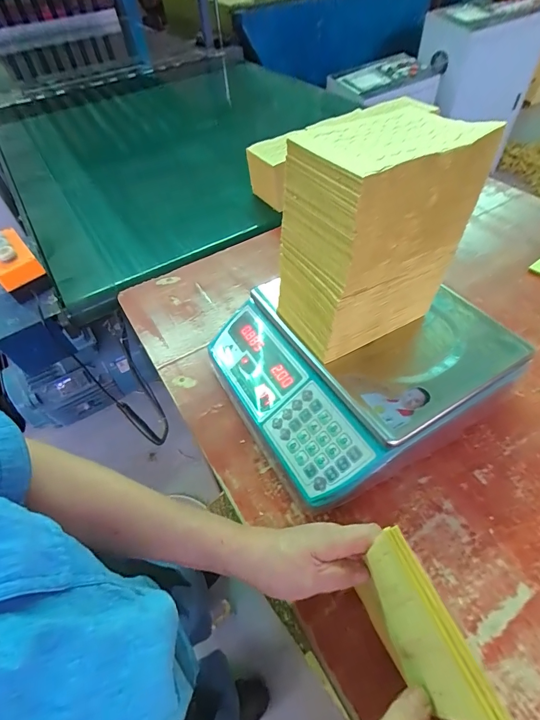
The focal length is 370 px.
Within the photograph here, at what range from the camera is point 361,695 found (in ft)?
1.084

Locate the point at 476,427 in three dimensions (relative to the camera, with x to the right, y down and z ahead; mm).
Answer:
(267, 87, 477)

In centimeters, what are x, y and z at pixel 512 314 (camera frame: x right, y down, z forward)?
(39.9, -7.5, 60.6)

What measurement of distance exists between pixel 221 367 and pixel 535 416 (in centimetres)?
42.8

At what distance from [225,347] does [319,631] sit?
352 mm

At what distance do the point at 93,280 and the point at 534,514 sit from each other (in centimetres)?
78.3

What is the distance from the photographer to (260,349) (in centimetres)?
51.3

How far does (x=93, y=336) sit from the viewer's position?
3.741 ft

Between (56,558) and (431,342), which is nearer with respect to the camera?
(56,558)

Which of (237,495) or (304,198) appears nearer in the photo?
(304,198)

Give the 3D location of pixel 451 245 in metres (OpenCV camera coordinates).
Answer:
(0.198, -0.125, 0.402)

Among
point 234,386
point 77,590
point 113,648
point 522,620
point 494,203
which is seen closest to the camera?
point 113,648

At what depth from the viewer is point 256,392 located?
49.2 centimetres

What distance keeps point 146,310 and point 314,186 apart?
427mm

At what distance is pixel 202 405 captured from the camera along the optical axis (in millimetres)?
534

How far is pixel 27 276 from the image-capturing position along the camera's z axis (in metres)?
0.638

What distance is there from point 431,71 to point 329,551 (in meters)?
2.532

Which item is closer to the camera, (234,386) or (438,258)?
(438,258)

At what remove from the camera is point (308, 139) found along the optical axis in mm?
375

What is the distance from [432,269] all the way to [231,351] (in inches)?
11.05

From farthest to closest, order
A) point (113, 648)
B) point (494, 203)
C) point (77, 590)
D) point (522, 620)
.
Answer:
point (494, 203) → point (522, 620) → point (77, 590) → point (113, 648)

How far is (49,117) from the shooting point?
1.350 m

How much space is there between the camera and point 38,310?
0.652m
